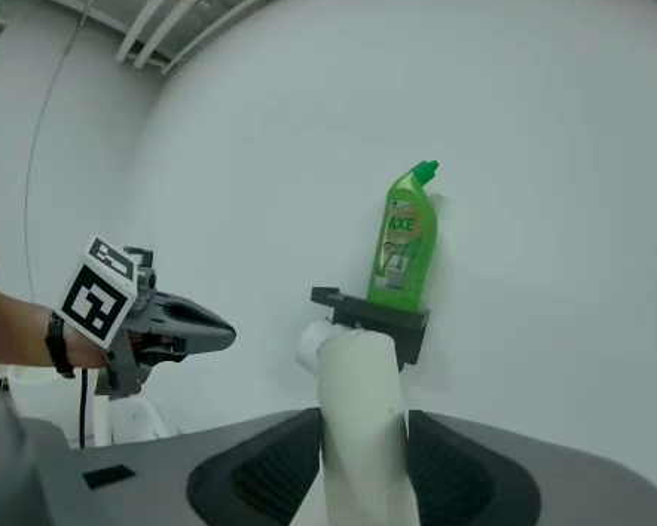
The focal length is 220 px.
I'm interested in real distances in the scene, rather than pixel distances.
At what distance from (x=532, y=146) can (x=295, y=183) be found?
0.468m

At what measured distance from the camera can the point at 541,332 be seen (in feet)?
0.757

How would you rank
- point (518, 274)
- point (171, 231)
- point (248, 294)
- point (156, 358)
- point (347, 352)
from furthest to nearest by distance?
1. point (171, 231)
2. point (248, 294)
3. point (518, 274)
4. point (156, 358)
5. point (347, 352)

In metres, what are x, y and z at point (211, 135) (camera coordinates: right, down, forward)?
(-0.439, -0.478, 0.773)

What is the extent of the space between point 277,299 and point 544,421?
1.830 ft

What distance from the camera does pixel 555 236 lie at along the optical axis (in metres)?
0.239

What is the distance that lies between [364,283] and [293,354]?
0.722 ft

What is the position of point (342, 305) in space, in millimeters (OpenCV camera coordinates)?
(19, 58, 302)

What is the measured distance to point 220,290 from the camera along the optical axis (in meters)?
0.605

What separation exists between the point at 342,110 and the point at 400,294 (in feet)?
1.420

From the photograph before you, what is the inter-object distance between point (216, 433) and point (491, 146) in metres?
0.475

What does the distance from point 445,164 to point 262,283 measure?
44.7 centimetres

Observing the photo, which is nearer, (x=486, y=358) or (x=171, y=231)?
(x=486, y=358)

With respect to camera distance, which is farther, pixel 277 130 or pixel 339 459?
pixel 277 130

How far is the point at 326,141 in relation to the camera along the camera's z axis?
1.573ft

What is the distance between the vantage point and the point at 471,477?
0.041 m

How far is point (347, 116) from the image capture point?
462mm

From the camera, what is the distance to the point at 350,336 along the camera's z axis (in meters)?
0.108

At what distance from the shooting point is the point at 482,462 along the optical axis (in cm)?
4.0

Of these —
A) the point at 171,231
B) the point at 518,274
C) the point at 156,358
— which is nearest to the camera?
the point at 156,358

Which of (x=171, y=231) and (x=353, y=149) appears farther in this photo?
(x=171, y=231)

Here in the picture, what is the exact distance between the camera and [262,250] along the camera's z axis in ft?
1.743

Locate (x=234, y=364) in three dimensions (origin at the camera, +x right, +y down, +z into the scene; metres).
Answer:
(-0.261, 0.264, 0.551)
